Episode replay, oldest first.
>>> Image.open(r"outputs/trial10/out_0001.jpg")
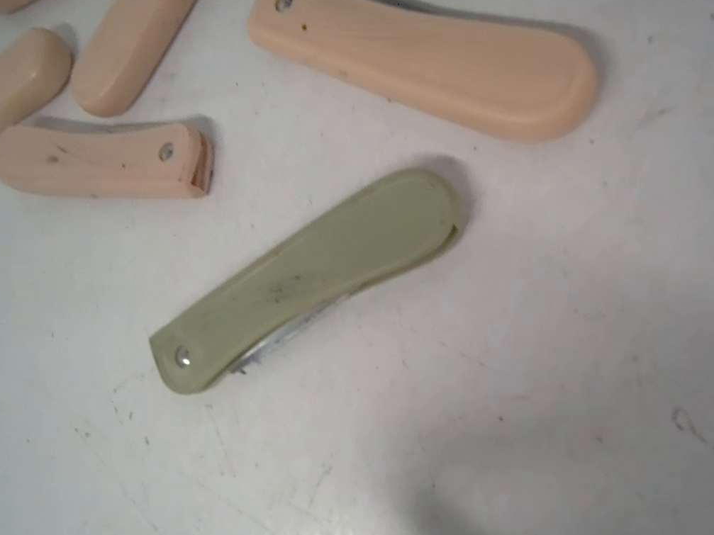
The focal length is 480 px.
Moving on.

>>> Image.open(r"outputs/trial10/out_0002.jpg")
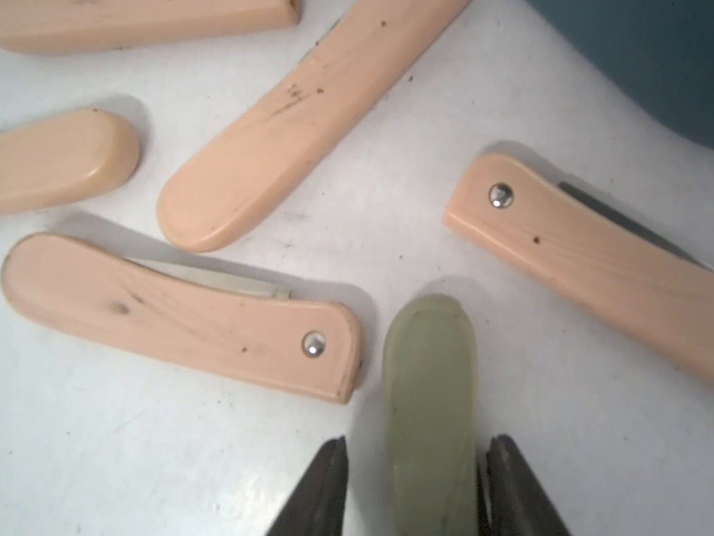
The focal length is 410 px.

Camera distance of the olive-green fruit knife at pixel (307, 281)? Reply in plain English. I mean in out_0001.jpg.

The distance from the camera to the olive-green fruit knife at pixel (307, 281) is 13.1cm.

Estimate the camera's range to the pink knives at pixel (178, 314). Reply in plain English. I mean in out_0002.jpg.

The pink knives at pixel (178, 314) has a depth from the camera of 10.1cm.

